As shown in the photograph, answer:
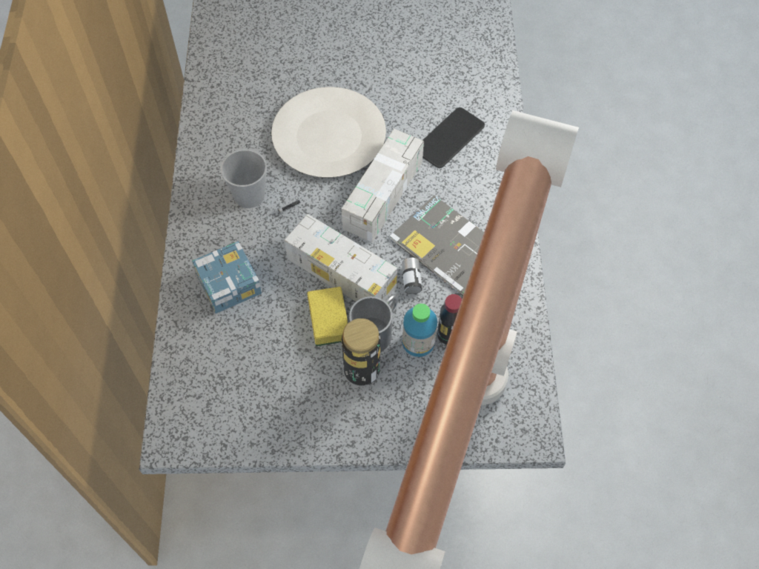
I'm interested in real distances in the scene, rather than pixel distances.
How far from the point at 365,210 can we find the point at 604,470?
98.7cm

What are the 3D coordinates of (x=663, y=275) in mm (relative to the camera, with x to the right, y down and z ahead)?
(782, -26, 2539)

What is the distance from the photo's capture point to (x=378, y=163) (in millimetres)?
1788

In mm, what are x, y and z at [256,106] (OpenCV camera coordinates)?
(-262, -378, 1950)

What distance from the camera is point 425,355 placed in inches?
65.62

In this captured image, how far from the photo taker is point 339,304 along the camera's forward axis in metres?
1.678

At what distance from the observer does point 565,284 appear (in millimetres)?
2522

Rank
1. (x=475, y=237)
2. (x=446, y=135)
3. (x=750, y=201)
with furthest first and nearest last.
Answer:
(x=750, y=201), (x=446, y=135), (x=475, y=237)

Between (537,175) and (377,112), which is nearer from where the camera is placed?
(537,175)

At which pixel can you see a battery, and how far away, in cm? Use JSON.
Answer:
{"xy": [411, 275], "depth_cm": 171.1}

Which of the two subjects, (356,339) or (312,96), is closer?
(356,339)

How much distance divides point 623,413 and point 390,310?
978 millimetres

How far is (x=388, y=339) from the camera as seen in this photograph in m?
1.652

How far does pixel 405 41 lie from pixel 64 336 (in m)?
1.002

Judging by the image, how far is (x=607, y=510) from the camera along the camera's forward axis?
7.275 ft

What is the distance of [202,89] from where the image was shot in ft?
6.472

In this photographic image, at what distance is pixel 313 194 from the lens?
1.840m

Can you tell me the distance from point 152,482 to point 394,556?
4.083 ft

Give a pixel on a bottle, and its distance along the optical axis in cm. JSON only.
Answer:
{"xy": [448, 317], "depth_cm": 159.6}
